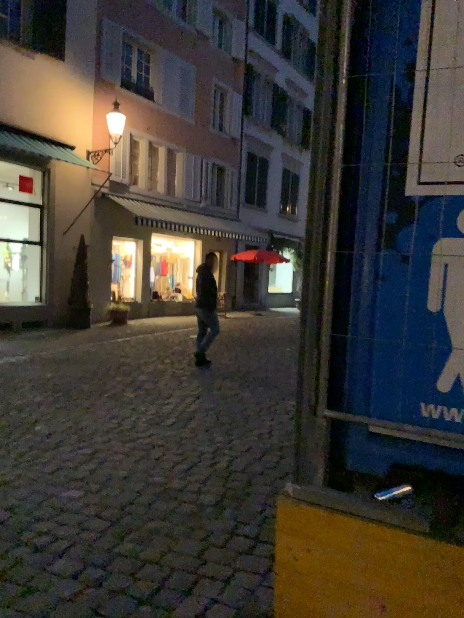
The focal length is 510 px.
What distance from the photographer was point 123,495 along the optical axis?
3105 mm

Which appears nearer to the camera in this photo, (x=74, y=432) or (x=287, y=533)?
(x=287, y=533)

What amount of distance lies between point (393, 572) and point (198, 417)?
3.11 m

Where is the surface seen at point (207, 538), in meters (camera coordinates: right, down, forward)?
(-0.12, 1.19, 2.59)

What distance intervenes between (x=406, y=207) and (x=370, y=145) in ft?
0.92

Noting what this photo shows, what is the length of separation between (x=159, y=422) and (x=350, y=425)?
2.91m

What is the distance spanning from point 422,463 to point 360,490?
0.26 m

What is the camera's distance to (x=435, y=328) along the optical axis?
1759mm

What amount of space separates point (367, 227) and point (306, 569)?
1264 millimetres

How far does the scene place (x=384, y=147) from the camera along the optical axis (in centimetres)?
183

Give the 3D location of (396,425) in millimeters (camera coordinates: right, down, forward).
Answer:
(592, 439, 1834)

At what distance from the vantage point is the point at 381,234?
1.85 metres

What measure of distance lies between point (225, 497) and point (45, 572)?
109 centimetres

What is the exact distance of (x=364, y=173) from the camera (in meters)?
1.90

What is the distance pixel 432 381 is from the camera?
178cm

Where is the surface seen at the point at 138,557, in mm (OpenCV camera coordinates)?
(-441, 1210, 2424)

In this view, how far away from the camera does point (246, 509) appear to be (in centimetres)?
290

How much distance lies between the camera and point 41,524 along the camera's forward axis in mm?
2768

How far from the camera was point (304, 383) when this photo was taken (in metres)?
1.92
